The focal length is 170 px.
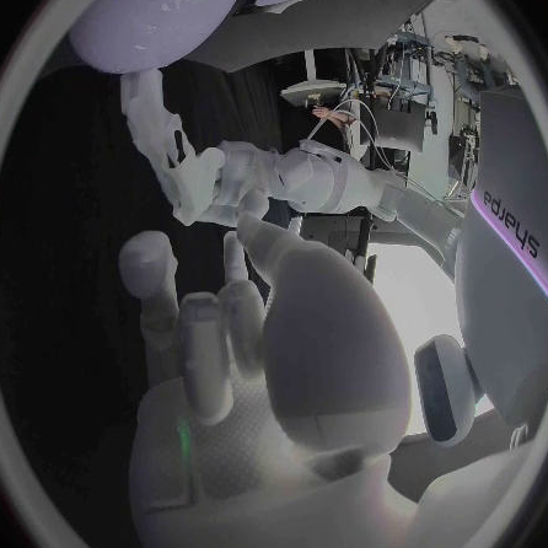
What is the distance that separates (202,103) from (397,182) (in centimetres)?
109.4

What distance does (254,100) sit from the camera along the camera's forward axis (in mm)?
1433

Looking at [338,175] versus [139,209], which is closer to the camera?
[338,175]

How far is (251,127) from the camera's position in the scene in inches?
55.54

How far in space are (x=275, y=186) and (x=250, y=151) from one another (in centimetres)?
6.1

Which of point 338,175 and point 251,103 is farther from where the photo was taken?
point 251,103

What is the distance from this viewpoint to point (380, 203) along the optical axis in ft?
1.252

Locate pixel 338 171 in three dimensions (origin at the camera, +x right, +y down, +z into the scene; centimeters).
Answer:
(11.7, -15.0, 26.8)

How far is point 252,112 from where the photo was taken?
1.404 metres

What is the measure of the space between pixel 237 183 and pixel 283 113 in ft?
9.011

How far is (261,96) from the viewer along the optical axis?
156.8 centimetres

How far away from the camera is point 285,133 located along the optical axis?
2.305m

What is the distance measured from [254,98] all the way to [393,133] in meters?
1.413

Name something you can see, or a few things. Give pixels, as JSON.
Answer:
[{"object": "balloon", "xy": [143, 21]}]

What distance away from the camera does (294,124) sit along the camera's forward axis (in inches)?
86.65

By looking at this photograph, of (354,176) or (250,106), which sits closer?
(354,176)

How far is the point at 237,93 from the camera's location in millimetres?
1126

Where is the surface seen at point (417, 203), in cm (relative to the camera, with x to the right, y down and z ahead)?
(38.4, -15.4, 33.2)
